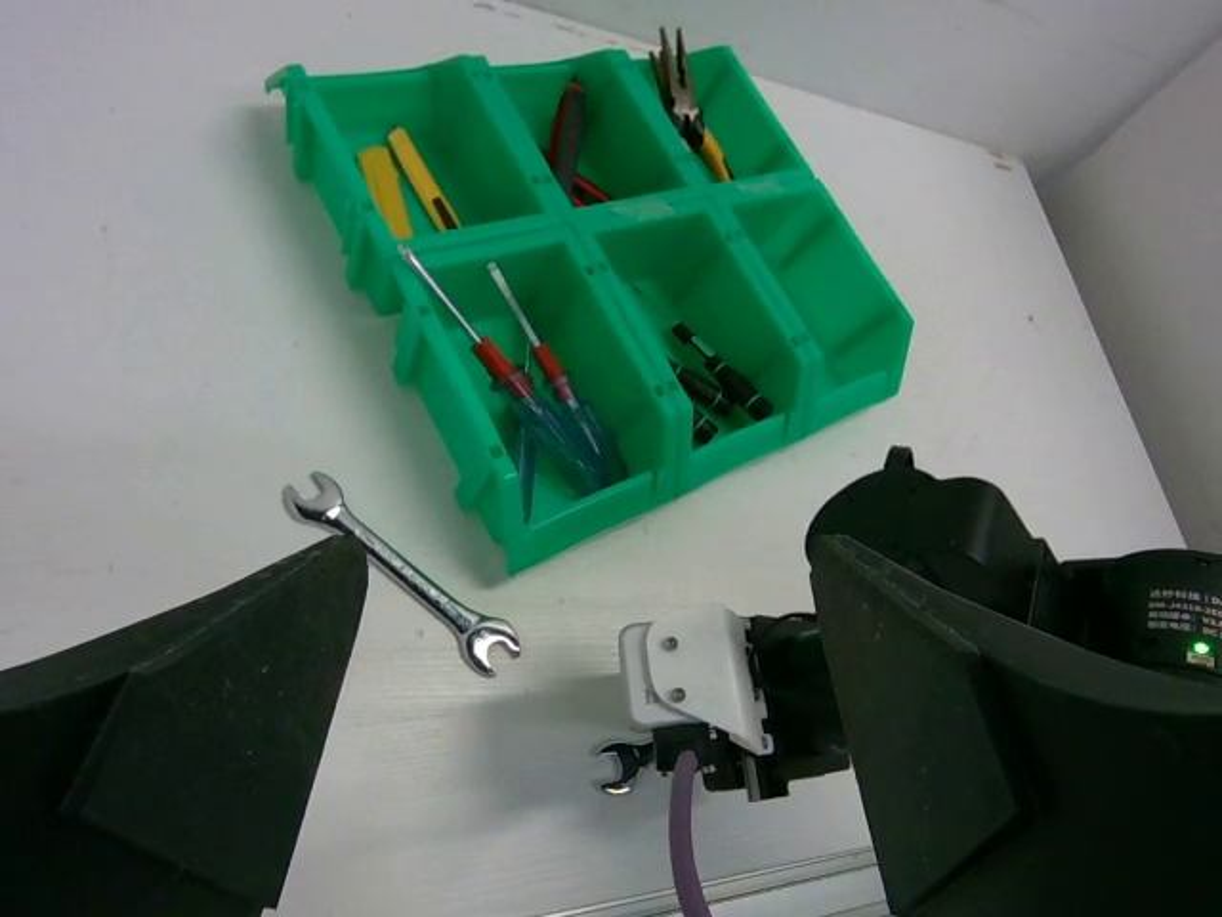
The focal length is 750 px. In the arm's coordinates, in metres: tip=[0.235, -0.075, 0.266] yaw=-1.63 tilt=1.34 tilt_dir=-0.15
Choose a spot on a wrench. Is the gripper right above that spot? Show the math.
Wrench: at (478, 631)
Where the gripper would land: (399, 715)
Gap right in the image: about 0.038 m
Gap up in the image: about 0.047 m
Image right, in the arm's axes = (cos(yaw), sin(yaw)) = (cos(-1.63), sin(-1.63)) = (-0.059, -0.998)
Image up, in the arm's axes = (-sin(yaw), cos(yaw)) = (0.998, -0.059)
Move = gap right * image right + gap up * image up = 0.038 * (-0.059, -0.998) + 0.047 * (0.998, -0.059) = (0.045, -0.041) m
Goal = tip + move = (0.235, -0.075) + (0.045, -0.041) = (0.280, -0.116) m
Distance to move = sqrt(0.045^2 + (-0.041)^2) = 0.061 m
Lined up (within 0.02 m)? 0.061 >= 0.02, so no
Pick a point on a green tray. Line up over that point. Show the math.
Green tray: at (753, 258)
Where the gripper would land: (399, 715)
Gap right in the image: about 0.192 m
Gap up in the image: about 0.303 m
Image right, in the arm's axes = (cos(yaw), sin(yaw)) = (cos(-1.63), sin(-1.63)) = (-0.059, -0.998)
Image up, in the arm's axes = (-sin(yaw), cos(yaw)) = (0.998, -0.059)
Move = gap right * image right + gap up * image up = 0.192 * (-0.059, -0.998) + 0.303 * (0.998, -0.059) = (0.291, -0.209) m
Goal = tip + move = (0.235, -0.075) + (0.291, -0.209) = (0.526, -0.284) m
Distance to move = sqrt(0.291^2 + (-0.209)^2) = 0.358 m
Lined up to begin with (within 0.02 m)? 0.358 >= 0.02, so no
